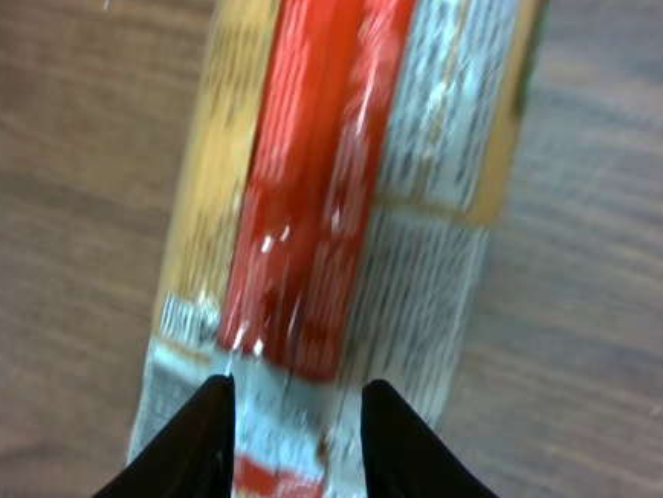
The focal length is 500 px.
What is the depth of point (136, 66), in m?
0.16
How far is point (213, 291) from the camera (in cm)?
12.1
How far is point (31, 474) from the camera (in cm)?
17.3
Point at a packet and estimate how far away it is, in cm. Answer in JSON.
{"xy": [356, 124], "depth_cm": 10.8}
